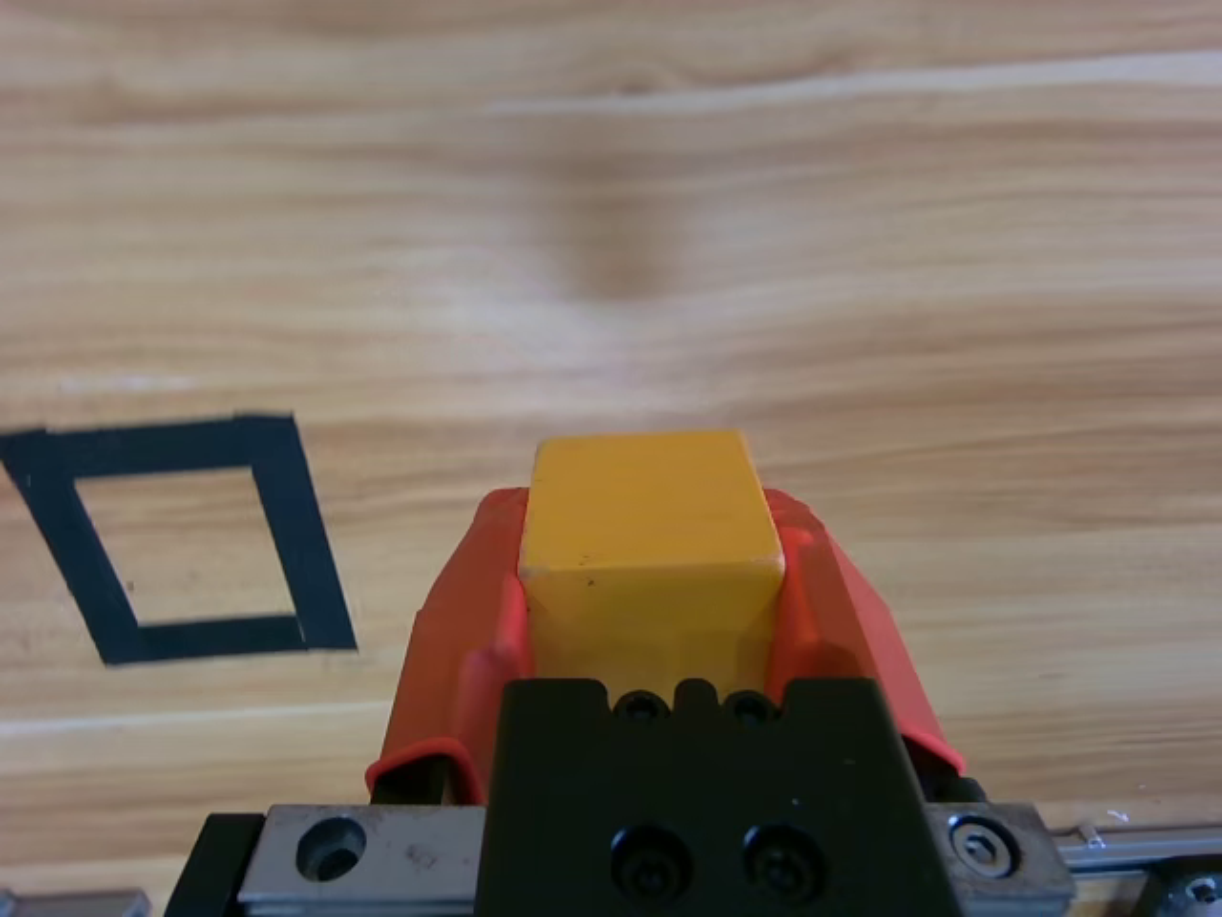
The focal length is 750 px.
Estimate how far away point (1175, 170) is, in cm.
21.5
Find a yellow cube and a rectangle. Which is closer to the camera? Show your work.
Yellow cube: pixel (650, 512), depth ≈ 12.2 cm
Rectangle: pixel (304, 545), depth ≈ 26.9 cm
Depths: 12.2 < 26.9
Closer: yellow cube
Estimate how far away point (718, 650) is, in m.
0.120
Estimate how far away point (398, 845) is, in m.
0.076
